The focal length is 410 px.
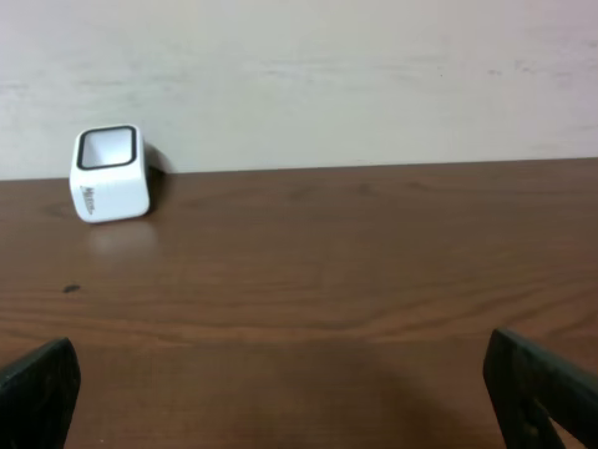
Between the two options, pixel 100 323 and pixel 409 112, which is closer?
pixel 100 323

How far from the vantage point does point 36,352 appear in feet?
0.260

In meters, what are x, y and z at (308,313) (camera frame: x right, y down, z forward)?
(0.007, 0.076, 0.345)

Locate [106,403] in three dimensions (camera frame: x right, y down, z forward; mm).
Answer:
(-134, 124, 272)

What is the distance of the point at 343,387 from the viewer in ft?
0.929

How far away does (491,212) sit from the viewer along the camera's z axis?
484 mm

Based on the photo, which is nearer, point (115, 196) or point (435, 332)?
point (435, 332)

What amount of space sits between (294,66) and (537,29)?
0.303 meters

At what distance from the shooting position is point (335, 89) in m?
0.546

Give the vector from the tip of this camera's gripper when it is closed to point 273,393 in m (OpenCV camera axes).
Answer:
(-0.012, 0.082, 0.184)

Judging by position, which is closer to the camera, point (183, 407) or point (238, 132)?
point (183, 407)

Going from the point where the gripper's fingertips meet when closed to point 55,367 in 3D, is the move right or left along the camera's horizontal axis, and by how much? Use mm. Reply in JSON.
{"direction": "left", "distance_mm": 46}

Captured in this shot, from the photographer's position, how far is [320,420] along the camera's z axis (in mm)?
261

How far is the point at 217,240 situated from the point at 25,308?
0.194 metres

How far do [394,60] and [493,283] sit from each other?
312mm

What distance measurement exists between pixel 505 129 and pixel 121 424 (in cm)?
58.2

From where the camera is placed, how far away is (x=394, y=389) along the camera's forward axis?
0.281 m

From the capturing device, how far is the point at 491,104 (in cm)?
56.3

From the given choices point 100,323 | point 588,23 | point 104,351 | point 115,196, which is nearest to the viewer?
point 104,351

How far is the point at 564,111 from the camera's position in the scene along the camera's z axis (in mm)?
571

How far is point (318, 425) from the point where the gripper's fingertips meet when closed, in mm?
190

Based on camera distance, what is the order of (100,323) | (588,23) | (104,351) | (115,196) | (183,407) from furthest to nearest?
(588,23) → (115,196) → (100,323) → (104,351) → (183,407)

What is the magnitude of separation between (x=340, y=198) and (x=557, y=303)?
0.841ft

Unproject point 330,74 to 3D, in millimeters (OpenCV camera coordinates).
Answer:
(41, -199, 536)

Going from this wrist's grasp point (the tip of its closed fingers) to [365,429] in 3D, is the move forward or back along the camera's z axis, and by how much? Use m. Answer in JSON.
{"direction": "forward", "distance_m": 0.162}

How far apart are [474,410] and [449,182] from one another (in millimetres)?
347

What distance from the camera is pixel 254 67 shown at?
1.733 ft
